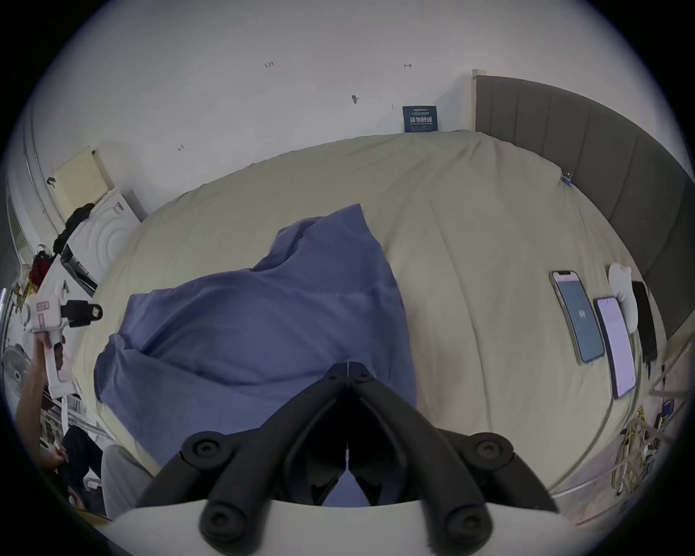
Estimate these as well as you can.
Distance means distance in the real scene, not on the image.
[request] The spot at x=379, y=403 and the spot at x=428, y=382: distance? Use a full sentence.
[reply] The real-world distance between the spot at x=379, y=403 and the spot at x=428, y=382 is approximately 131 mm.
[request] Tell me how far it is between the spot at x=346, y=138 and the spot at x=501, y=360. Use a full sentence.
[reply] A string stretched from the spot at x=346, y=138 to the spot at x=501, y=360 would measure 1073 mm.
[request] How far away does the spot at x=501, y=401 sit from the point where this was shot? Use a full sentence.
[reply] The camera sees the spot at x=501, y=401 at a depth of 140 mm.
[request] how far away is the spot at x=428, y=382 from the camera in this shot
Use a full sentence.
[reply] Relative to the camera, the spot at x=428, y=382 sits at a depth of 172 mm.
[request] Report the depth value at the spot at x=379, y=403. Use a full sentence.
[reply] In camera coordinates, the spot at x=379, y=403 has a depth of 70 mm.
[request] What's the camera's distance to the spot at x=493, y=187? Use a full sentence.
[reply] The range from the camera to the spot at x=493, y=187 is 335 mm.
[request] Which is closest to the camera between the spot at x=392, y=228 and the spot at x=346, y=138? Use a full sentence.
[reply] Depth-wise, of the spot at x=392, y=228 and the spot at x=346, y=138, the nearer is the spot at x=392, y=228.
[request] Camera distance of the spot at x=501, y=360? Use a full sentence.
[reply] From the look of it, the spot at x=501, y=360 is 164 mm from the camera.
